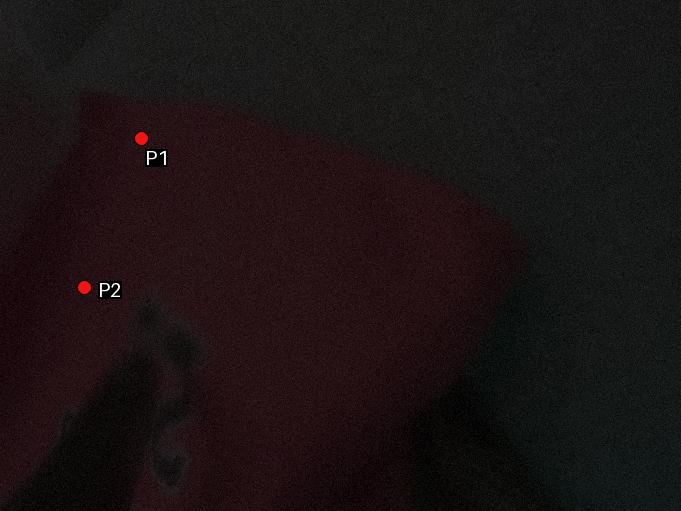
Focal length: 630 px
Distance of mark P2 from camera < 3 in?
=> no
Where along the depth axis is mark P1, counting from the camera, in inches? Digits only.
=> 6.0
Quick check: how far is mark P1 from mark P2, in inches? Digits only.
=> 1.6
